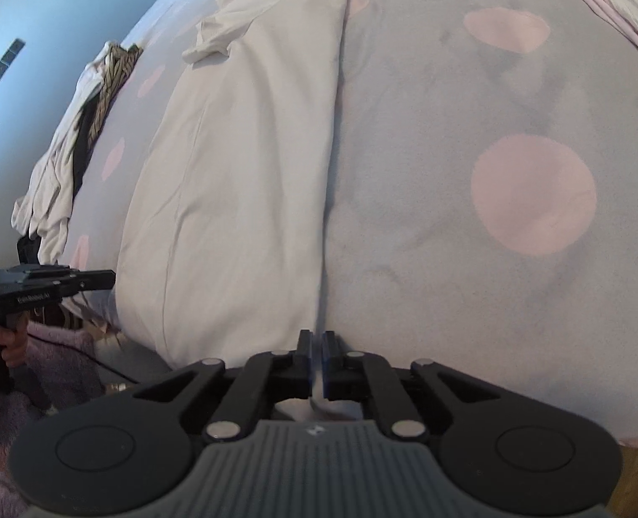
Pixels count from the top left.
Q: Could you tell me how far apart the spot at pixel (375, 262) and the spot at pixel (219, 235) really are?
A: Approximately 11.1 cm.
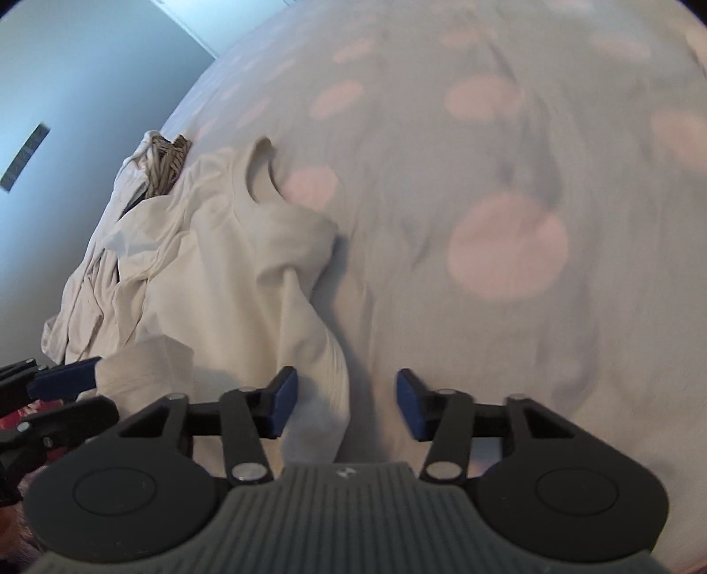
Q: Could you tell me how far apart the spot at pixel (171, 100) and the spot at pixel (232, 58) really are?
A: Approximately 135.2 cm.
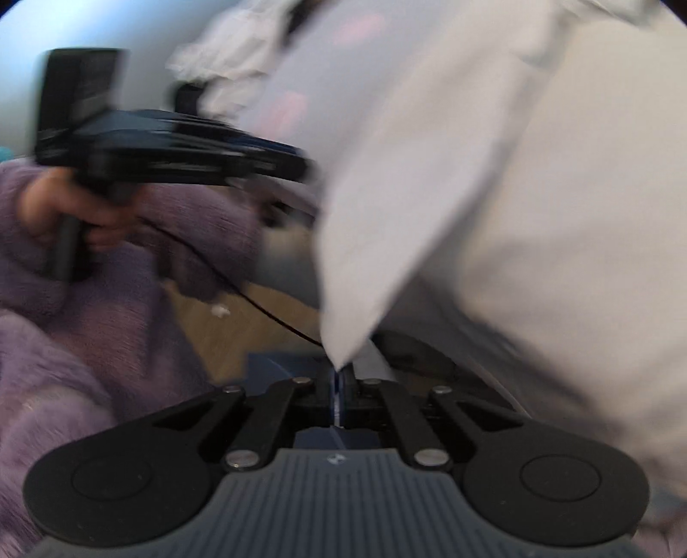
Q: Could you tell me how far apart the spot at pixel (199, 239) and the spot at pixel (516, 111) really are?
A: Approximately 28.7 cm.
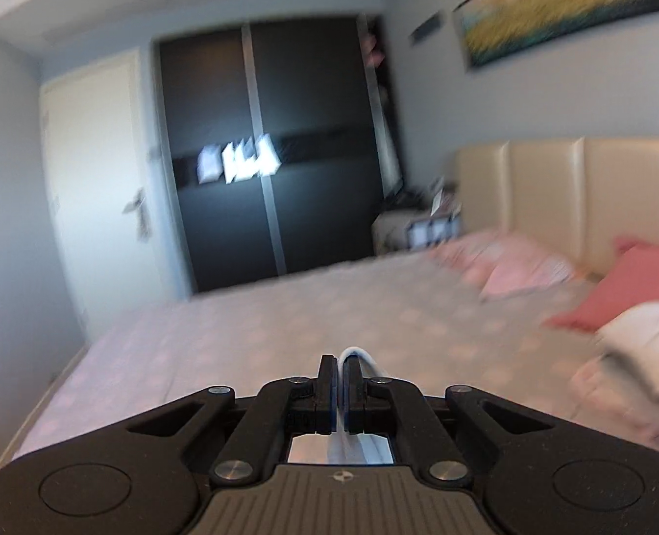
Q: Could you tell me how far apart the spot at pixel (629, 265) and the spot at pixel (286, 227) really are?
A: Approximately 220.1 cm.
